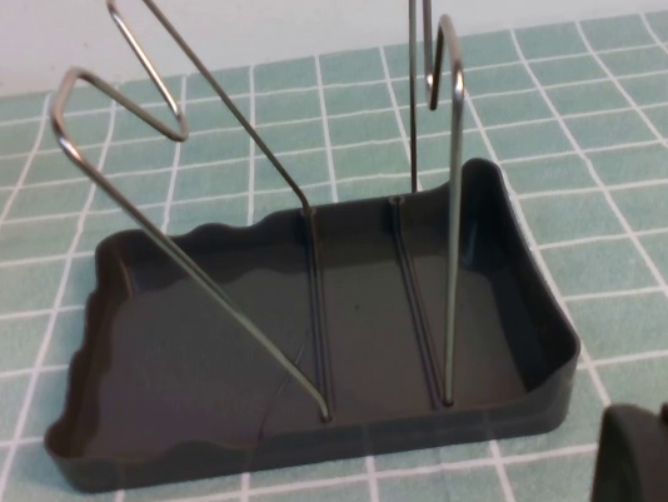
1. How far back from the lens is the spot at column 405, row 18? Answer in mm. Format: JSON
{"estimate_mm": 570}
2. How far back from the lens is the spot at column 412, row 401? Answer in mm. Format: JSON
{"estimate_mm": 324}
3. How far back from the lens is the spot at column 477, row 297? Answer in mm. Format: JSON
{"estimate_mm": 368}
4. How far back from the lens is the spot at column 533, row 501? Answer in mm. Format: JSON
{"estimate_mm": 285}
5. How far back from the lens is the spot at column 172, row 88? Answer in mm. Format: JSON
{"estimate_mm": 559}
